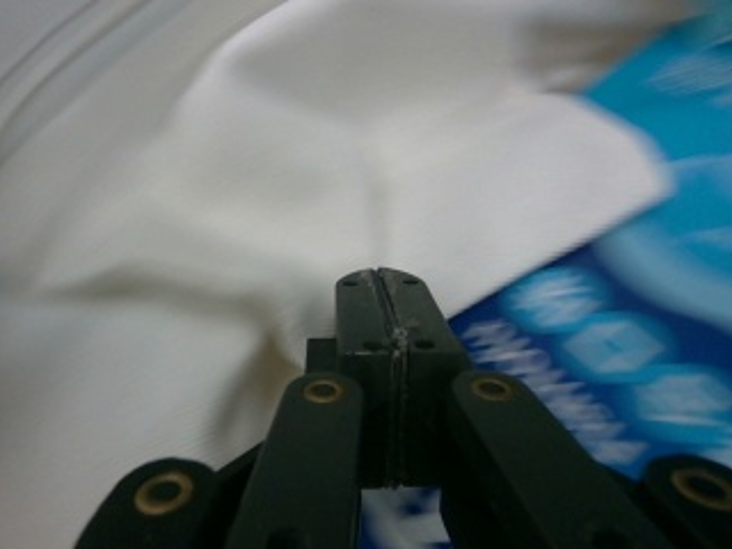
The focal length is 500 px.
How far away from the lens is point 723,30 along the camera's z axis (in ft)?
0.427

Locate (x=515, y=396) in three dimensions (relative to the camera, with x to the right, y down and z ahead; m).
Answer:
(0.021, 0.017, 0.070)

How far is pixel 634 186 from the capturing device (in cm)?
11.9

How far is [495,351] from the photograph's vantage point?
11.2 centimetres

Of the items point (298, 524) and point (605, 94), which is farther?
point (605, 94)

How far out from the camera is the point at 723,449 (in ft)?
0.325

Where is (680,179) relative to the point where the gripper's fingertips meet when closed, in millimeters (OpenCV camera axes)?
(69, -29, 4)

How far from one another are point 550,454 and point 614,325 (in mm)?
60

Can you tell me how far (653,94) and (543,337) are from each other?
0.228 feet

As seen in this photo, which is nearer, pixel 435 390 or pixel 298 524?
pixel 298 524

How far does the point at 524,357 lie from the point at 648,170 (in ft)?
0.177

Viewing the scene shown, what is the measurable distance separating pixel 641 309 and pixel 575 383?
0.021 m

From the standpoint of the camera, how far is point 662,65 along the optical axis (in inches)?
5.15

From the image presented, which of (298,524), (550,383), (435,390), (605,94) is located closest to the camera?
(298,524)

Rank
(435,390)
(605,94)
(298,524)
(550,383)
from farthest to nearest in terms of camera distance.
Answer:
1. (605,94)
2. (550,383)
3. (435,390)
4. (298,524)

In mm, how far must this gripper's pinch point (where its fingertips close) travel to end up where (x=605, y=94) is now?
81

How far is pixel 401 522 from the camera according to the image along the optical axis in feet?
0.291

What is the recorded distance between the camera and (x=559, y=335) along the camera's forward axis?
0.111 m

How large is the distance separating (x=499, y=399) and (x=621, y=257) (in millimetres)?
62

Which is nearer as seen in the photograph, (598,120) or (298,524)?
(298,524)

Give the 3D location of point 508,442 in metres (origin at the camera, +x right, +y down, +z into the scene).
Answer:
(0.017, 0.020, 0.061)

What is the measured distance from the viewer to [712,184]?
0.115 metres

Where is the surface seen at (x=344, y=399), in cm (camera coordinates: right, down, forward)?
(-0.3, 1.7, 6.9)

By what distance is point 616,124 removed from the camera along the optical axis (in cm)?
12.4
